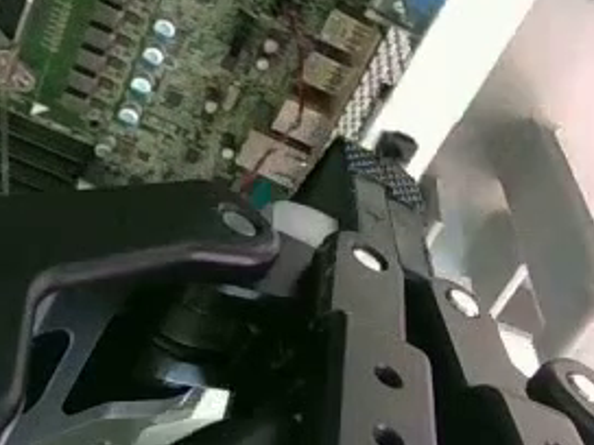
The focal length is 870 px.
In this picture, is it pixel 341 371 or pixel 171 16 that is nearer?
pixel 341 371

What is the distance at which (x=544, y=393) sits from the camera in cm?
12.1

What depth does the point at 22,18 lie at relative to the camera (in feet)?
1.105

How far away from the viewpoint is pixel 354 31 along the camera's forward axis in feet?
1.068

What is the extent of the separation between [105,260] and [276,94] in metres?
0.266

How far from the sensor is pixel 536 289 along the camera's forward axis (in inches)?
11.67

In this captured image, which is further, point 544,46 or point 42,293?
point 544,46

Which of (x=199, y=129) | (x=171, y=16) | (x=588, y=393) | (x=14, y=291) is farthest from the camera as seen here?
(x=199, y=129)

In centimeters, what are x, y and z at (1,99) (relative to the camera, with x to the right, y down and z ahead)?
(-12.4, -5.2, 36.3)

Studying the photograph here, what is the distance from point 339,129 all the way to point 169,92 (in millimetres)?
82

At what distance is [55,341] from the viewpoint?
0.096 metres

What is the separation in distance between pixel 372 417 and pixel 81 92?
0.296 meters

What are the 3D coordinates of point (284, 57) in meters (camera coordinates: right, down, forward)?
(-0.005, -0.065, 0.346)

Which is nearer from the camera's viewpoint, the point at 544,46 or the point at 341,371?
the point at 341,371

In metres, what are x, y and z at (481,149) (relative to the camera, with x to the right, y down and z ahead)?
(0.081, -0.032, 0.379)

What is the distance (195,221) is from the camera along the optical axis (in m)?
0.110

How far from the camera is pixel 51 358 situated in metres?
0.096

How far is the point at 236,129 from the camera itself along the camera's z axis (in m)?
0.366

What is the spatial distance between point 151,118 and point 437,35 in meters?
0.201

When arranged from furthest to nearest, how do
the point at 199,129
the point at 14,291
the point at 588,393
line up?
1. the point at 199,129
2. the point at 588,393
3. the point at 14,291

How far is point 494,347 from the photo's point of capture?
12.4 centimetres

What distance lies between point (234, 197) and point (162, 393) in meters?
0.028
